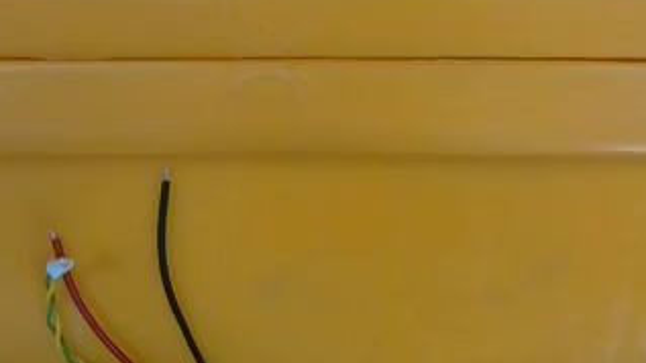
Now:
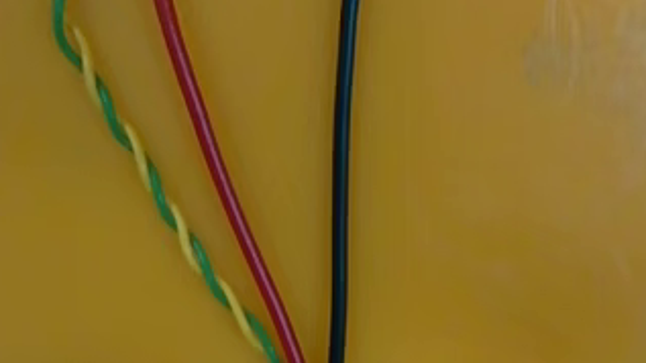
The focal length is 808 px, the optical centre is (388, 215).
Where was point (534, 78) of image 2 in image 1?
[264, 302]
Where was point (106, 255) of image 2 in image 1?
out of view
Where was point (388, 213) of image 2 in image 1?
out of view
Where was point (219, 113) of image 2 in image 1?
out of view
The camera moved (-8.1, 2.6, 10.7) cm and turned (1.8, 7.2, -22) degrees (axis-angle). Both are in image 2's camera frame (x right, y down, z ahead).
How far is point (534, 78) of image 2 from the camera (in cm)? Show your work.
In image 1: (264, 302)
Lens distortion: small
With the camera's turn undone = (264, 302) rotated by (-1.8, -7.2, 22) degrees = (130, 256)
Shift in x = 130 − 534 = -404 px
Pixels from centre = 130 − 388 = -258 px
Depth = (focal length × move right − pixels from centre × move ahead) ÷ shift = (808 × (-8.1) − (-258) × 10.7) ÷ (-404) = (-6544.8 − (-2760.6)) ÷ (-404) = -3784.2 ÷ (-404) = 9.4 cm
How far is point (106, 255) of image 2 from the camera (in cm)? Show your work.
In image 1: out of view, so can't triangulate
Depth by eye ≈ 9.6 cm
